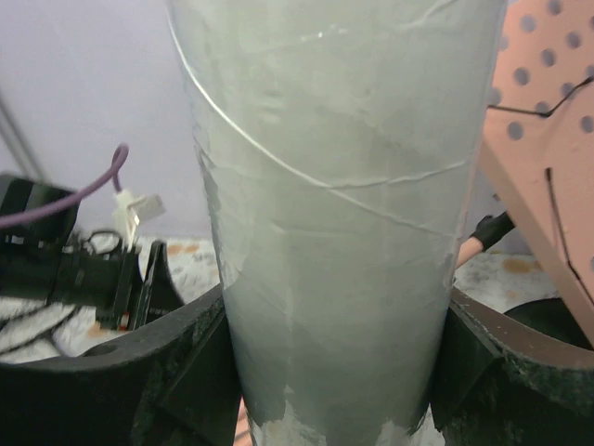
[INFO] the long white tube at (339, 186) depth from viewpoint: 0.064 m.
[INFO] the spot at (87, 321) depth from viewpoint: 0.658 m.
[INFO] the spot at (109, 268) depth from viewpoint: 0.450 m.
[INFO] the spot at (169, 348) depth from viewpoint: 0.079 m.
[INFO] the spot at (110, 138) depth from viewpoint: 0.783 m.
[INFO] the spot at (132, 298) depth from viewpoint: 0.447 m.
